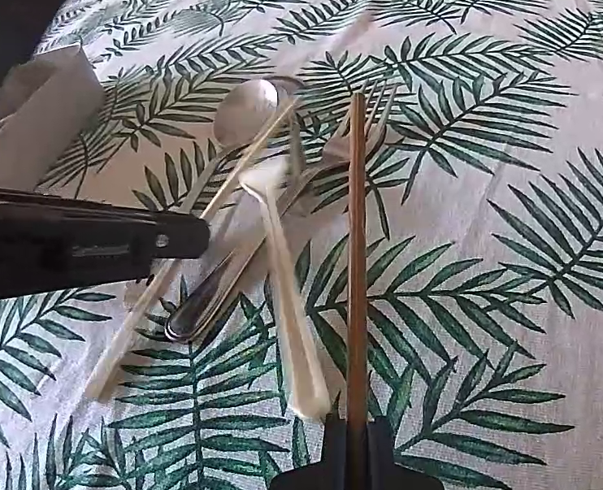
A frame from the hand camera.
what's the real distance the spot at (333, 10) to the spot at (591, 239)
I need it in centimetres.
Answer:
That's roughly 31 centimetres.
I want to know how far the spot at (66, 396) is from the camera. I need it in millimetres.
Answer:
Somewhere near 204 millimetres.
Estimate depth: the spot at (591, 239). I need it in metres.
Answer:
Somewhere near 0.20 metres.
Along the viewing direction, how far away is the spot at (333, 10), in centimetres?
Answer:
The spot at (333, 10) sits about 41 centimetres away.
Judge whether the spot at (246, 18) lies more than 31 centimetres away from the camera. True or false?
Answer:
True.
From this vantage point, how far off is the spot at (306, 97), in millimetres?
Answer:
The depth is 315 millimetres.
